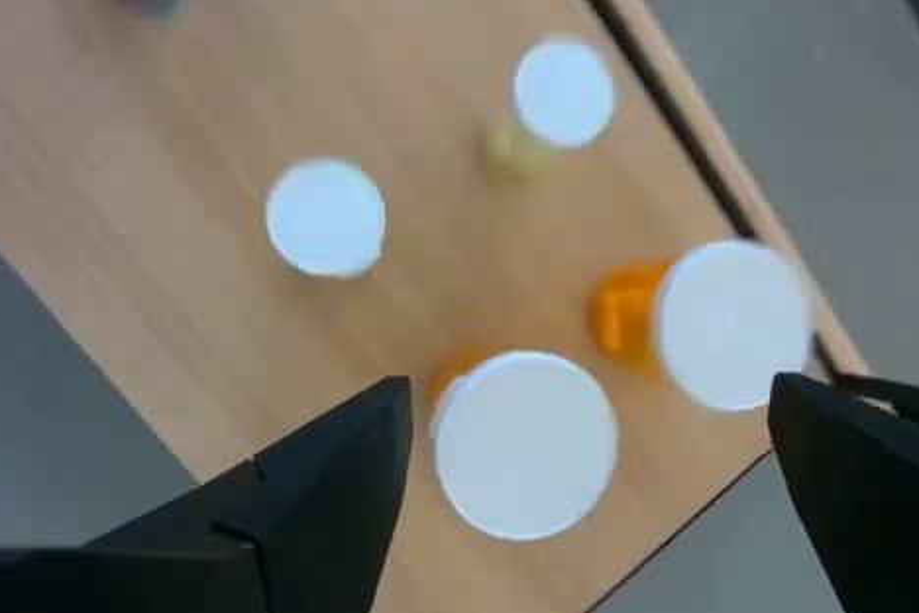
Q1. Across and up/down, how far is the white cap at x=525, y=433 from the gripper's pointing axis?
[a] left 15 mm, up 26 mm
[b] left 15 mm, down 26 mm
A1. b

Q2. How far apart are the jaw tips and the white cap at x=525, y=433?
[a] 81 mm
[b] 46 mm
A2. b

